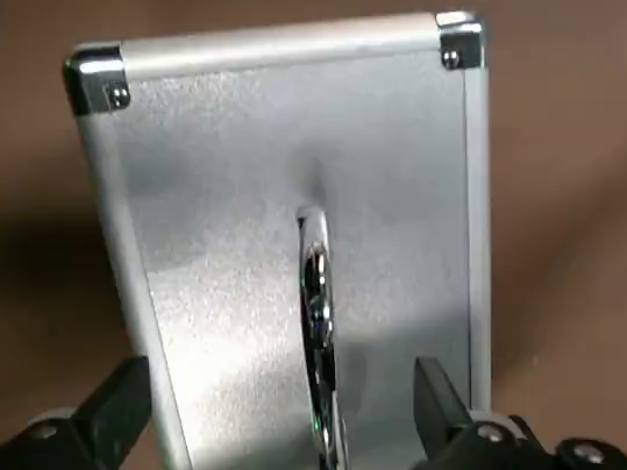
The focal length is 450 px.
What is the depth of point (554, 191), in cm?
36.3
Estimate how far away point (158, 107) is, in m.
0.156
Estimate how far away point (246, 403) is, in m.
0.192
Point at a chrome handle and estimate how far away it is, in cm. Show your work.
Location: (318, 333)
Edge pixels: (303, 350), (334, 347)
Size in the image = √((334 − 303)² + (350 − 347)²) = 31 px
True size ≈ 1.1 cm
Distance from the camera = focal length × true size ÷ size in the image = 450 × 1.1 ÷ 31 = 16.0 cm
